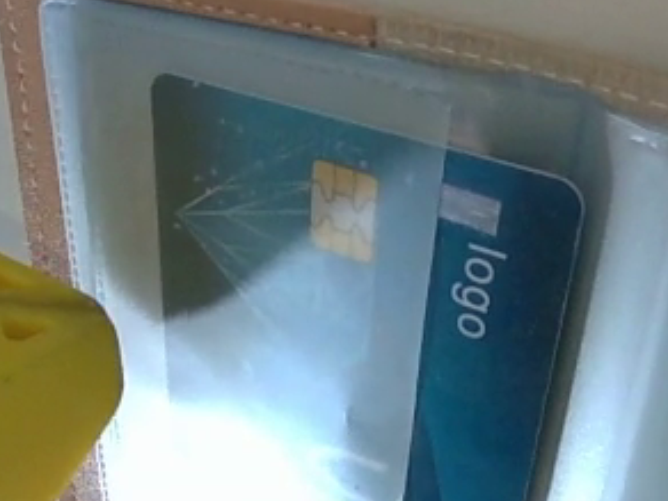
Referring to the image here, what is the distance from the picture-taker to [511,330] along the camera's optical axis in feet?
0.326

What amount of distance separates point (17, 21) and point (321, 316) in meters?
0.065

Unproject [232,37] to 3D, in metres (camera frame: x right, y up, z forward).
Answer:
(-0.012, 0.026, 0.110)

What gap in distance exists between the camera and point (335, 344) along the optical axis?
0.115m

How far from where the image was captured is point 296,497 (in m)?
0.131

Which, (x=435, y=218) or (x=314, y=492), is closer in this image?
(x=435, y=218)

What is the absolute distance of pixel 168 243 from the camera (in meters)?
0.127

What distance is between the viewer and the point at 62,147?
0.451 ft

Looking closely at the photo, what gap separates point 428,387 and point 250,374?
0.029m

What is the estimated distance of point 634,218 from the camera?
0.088 meters

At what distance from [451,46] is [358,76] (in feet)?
0.036

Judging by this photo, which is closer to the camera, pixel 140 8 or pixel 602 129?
pixel 602 129

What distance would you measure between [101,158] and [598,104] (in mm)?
71

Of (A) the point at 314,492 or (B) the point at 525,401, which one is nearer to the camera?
(B) the point at 525,401

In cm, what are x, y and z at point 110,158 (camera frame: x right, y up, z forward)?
(-3.1, 1.3, 12.8)

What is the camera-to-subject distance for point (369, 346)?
0.367ft

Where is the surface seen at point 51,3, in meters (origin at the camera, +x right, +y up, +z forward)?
(-0.039, 0.034, 0.127)

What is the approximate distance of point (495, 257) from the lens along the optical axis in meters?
0.097

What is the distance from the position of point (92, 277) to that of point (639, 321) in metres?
0.085

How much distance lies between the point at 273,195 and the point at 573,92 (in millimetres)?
39

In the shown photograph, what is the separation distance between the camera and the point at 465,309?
10.2 centimetres
